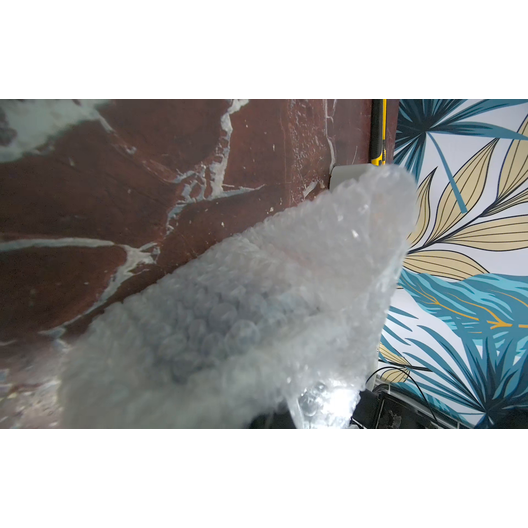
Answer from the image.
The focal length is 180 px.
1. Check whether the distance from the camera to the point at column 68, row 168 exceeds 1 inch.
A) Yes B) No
A)
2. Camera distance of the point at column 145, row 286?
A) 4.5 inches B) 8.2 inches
A)
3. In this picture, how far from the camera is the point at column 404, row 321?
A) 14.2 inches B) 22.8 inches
B)
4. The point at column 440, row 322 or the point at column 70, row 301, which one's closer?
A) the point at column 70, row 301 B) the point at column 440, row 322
A)
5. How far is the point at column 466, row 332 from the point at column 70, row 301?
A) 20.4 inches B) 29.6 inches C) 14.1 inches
B)
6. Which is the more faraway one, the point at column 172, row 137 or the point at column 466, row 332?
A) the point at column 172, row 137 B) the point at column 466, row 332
B)
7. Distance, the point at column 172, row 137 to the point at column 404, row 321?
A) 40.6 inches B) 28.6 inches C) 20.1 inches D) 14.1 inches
B)
